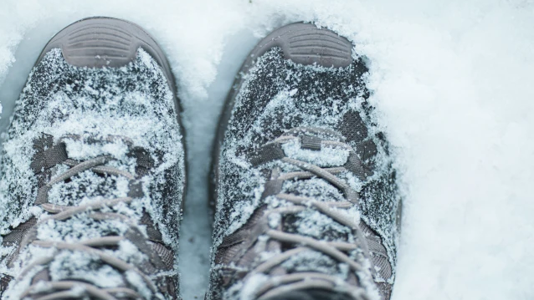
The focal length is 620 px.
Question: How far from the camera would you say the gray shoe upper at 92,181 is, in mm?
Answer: around 350 millimetres

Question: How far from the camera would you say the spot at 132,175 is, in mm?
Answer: around 357 millimetres

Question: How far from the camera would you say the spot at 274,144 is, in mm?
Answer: around 370 millimetres

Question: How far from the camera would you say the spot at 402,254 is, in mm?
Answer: around 404 millimetres

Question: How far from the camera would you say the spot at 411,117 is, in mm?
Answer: around 385 millimetres

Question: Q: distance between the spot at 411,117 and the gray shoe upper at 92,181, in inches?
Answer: around 7.9 inches

